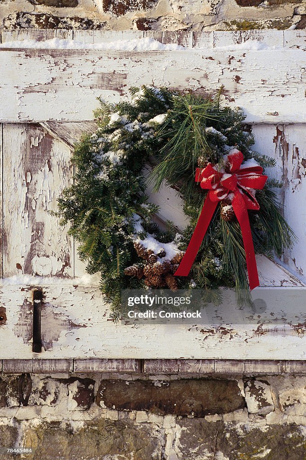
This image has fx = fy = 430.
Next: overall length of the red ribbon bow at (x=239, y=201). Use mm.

337 mm

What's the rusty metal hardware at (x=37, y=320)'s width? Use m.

0.020 m

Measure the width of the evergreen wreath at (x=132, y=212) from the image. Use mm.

631 mm

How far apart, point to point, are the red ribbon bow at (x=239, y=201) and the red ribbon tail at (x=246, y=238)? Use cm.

9.6 cm

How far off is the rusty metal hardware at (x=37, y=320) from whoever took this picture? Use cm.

119.0 cm

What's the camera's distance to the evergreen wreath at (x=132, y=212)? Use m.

1.098 m

